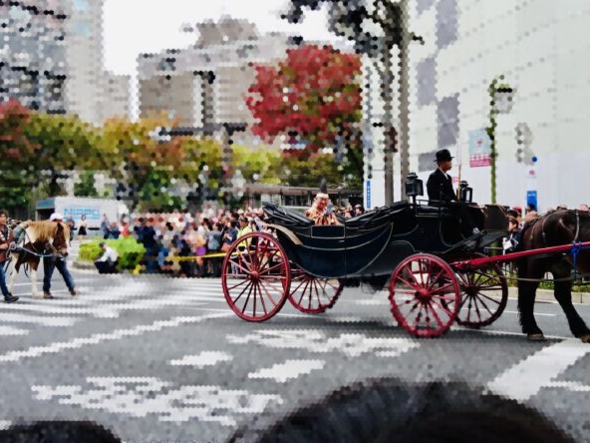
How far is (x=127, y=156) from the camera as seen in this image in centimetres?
5675

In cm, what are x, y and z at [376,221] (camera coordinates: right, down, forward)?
(107, -1, 1069)

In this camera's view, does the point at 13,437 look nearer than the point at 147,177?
Yes

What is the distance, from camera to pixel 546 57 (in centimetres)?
2482

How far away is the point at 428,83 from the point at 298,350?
27.1 meters

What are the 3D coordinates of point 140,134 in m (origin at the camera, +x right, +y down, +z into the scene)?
(-10.62, -5.99, 56.40)

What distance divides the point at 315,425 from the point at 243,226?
67.2ft

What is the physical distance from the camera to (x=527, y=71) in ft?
84.6

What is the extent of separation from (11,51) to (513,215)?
70610 mm

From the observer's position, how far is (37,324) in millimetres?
11428

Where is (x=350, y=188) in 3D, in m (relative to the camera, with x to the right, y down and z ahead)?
(3.93, -2.37, 57.71)

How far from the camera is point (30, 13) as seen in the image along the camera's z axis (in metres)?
80.6

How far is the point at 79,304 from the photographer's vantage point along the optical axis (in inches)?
562

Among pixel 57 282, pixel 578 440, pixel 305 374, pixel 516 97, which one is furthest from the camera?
pixel 516 97

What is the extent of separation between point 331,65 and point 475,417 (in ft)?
110

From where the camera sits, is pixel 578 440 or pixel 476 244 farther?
pixel 476 244

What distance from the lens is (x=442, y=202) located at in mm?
10080

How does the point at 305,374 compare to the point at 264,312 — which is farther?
the point at 264,312

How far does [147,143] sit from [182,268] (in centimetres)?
3491

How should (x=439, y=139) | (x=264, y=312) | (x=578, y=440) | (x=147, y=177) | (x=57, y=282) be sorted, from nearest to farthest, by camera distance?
(x=578, y=440), (x=264, y=312), (x=57, y=282), (x=439, y=139), (x=147, y=177)

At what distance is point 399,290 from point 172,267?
13878 mm

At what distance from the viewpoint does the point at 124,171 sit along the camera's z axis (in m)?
58.5

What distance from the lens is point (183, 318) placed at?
12.1 metres
